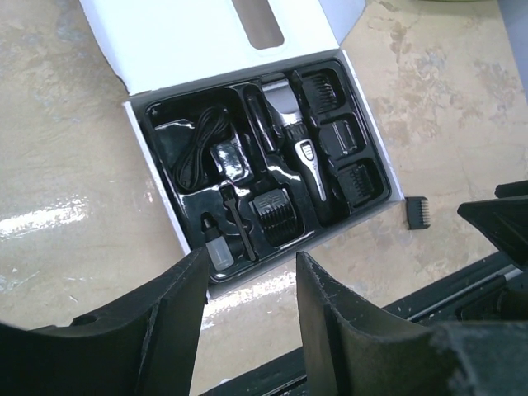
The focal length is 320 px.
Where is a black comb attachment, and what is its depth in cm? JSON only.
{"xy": [417, 205], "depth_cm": 48.2}
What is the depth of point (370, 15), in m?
0.50
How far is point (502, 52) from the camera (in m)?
0.61
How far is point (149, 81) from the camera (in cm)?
31.0
